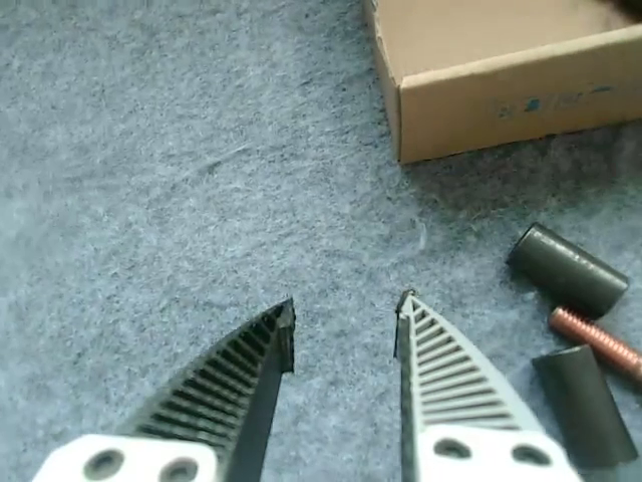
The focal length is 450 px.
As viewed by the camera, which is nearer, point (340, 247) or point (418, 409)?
point (418, 409)

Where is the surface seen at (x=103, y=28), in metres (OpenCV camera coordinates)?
(-0.119, -0.116, 0.249)

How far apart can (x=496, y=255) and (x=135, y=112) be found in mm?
180

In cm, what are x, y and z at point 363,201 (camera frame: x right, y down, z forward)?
(1.7, -1.6, 18.5)

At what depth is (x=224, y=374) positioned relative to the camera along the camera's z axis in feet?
0.325

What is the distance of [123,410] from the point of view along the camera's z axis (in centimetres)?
17.9

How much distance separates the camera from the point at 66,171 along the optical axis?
223 millimetres

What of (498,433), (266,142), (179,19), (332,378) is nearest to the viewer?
(498,433)

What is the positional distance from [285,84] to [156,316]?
0.119 m

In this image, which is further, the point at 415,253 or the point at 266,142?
the point at 266,142

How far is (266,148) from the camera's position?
8.00 inches

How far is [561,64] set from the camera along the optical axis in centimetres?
13.7

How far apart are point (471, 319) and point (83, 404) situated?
0.156 m

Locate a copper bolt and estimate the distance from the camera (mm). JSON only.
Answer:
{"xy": [598, 341], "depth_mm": 146}

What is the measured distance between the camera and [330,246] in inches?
7.16

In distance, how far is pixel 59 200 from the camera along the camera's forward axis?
8.61 inches

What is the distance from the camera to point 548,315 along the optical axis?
0.158 meters

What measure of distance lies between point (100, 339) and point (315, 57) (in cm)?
15.7
